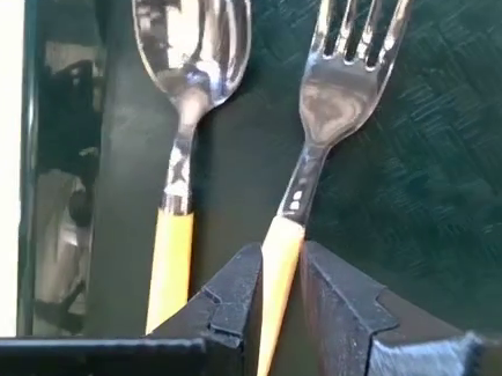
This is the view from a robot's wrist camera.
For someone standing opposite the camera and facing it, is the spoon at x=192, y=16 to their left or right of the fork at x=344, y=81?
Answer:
Right
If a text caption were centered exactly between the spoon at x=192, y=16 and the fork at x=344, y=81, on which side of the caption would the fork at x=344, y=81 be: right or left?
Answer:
Right
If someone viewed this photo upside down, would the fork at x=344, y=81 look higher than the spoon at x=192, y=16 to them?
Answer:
Yes
